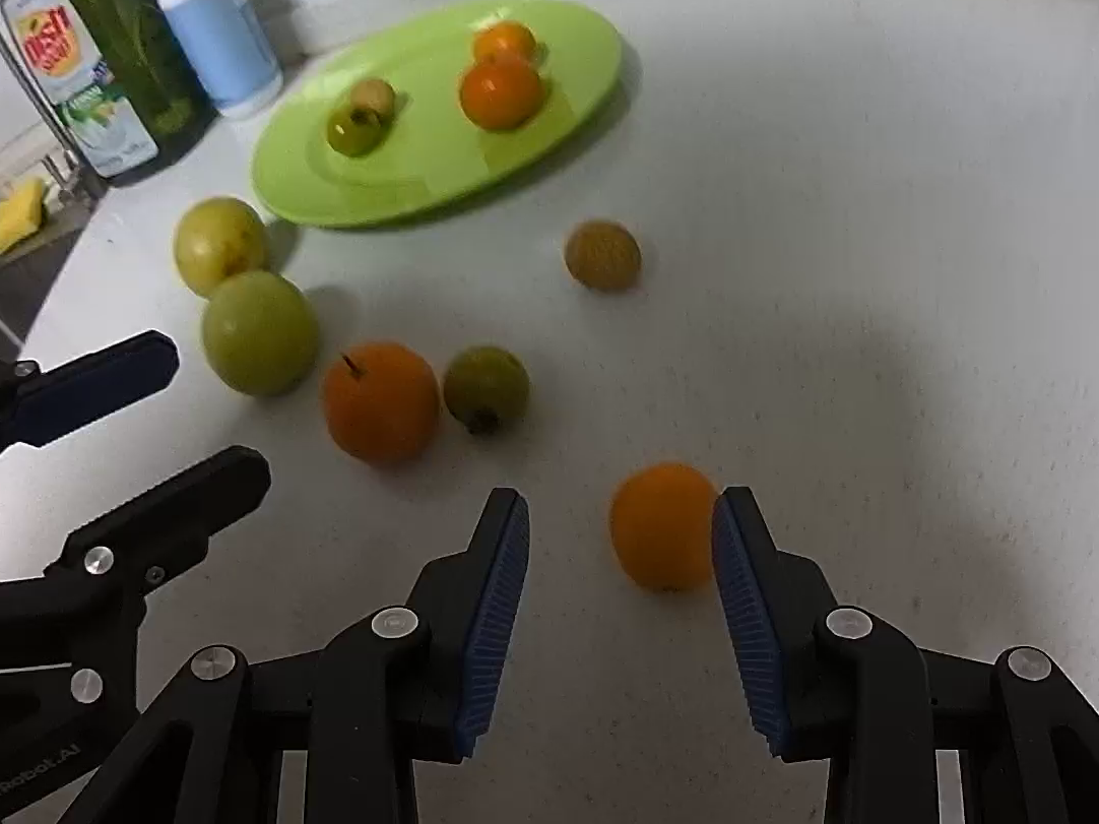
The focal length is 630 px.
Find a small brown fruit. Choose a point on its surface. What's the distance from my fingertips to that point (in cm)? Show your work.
Where the fingertips would meet: pixel (624, 509), depth ≈ 12.9 cm
Small brown fruit: pixel (601, 253), depth ≈ 22.1 cm
Forward = object depth − fingertip depth = 22.1 − 12.9 = 9.2 cm
Right of the fingertips ≈ -0.7 cm
Down from the fingertips ≈ -6.6 cm
Straight-line distance = √(forward² + right² + down²) = √(9.2² + (-0.7)² + (-6.6)²) = 11.3 cm
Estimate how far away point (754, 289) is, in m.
0.228
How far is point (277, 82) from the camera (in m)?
0.394
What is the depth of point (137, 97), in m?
0.324
